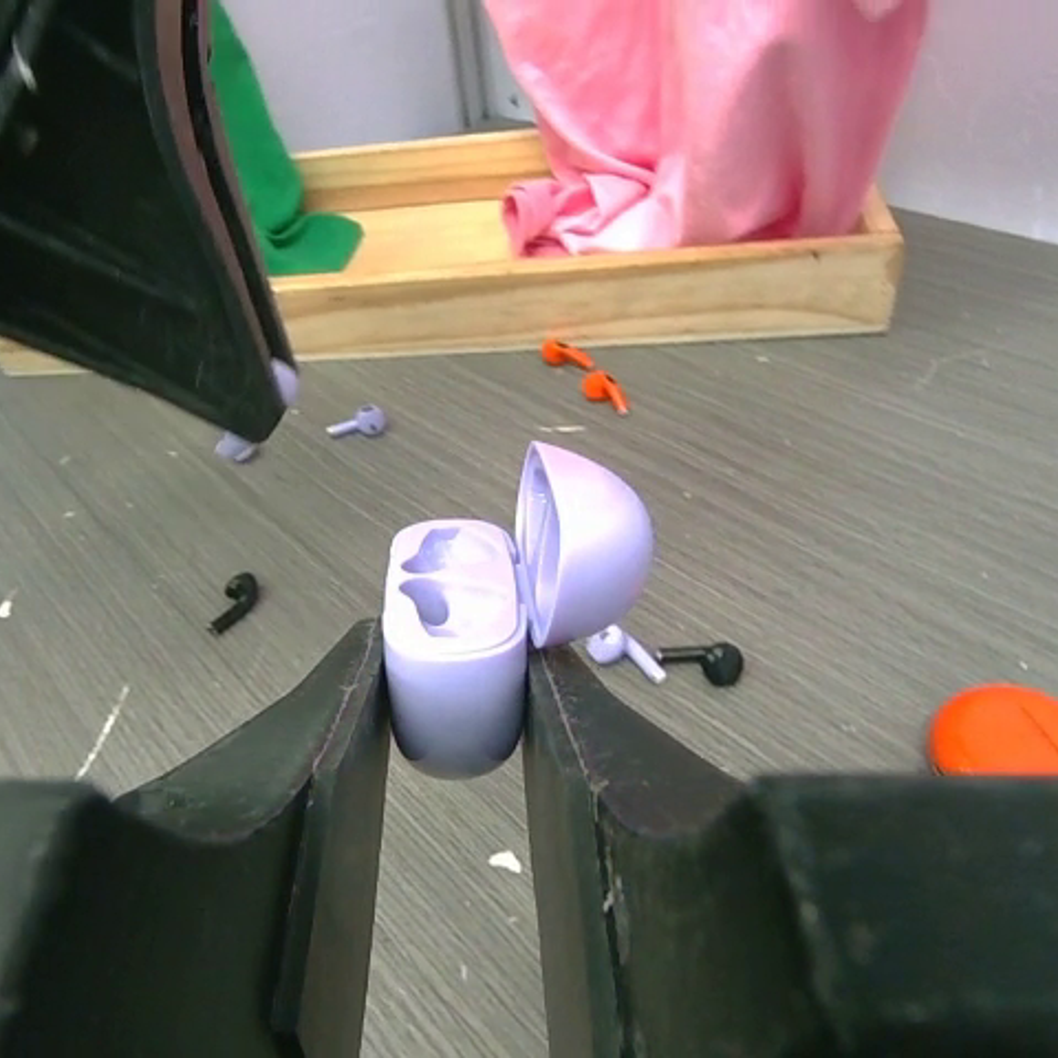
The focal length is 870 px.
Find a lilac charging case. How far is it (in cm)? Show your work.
Position in the image: (472, 594)
Opposite edges: (393, 718), (600, 466)
Apparent span = sqrt((600 - 393)^2 + (718 - 466)^2) = 326 px
Actual span ≈ 4.7 cm
Distance from the camera = focal length * actual span / apparent span = 870 * 4.7 / 326 = 12.5 cm
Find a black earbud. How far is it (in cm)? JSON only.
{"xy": [243, 585], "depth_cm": 39.3}
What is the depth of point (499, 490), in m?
0.427
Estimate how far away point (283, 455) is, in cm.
47.5
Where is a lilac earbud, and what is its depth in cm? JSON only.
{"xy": [371, 419], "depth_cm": 47.4}
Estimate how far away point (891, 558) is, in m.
0.359
